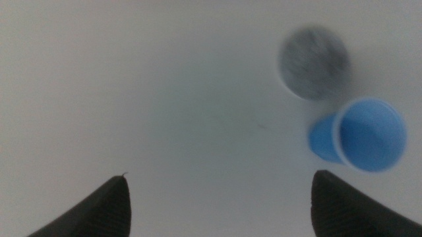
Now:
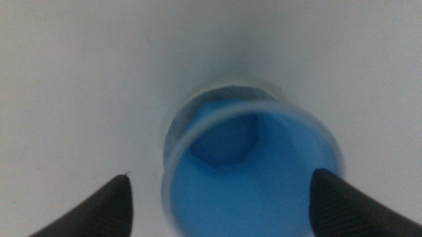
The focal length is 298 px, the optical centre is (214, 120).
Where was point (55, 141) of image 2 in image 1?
[211, 32]
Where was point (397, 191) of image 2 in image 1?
[402, 109]
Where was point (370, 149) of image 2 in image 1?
[384, 77]
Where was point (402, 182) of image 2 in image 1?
[405, 103]
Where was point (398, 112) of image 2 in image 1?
[399, 59]
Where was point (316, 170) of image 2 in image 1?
on the gripper
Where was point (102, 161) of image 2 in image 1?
[232, 49]
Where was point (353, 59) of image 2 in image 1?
[372, 23]
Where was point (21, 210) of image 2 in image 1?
[181, 67]
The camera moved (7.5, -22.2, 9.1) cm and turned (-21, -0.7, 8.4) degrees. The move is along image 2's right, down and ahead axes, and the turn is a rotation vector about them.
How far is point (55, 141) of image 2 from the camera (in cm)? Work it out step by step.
In image 1: (211, 32)
Lens distortion: small
With the camera's turn undone = (211, 32) rotated by (21, 0.7, -8.4) degrees = (190, -106)
Disparity in y = -106 − 141 = -247 px
Pixels from centre = -106 − 120 = -226 px
Depth = (focal length × move down − pixels from centre × move ahead) ÷ disparity = (298 × (-22.2) − (-226) × 9.1) ÷ (-247) = (-6615.6 − (-2056.6)) ÷ (-247) = -4559 ÷ (-247) = 18.5 cm
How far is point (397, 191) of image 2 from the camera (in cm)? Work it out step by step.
In image 1: (402, 109)
Lens distortion: small
With the camera's turn undone = (402, 109) rotated by (21, 0.7, -8.4) degrees = (415, -40)
Disparity in y = -40 − 191 = -231 px
Pixels from centre = -40 − 120 = -160 px
Depth = (focal length × move down − pixels from centre × move ahead) ÷ disparity = (298 × (-22.2) − (-160) × 9.1) ÷ (-231) = (-6615.6 − (-1456)) ÷ (-231) = -5159.6 ÷ (-231) = 22.3 cm
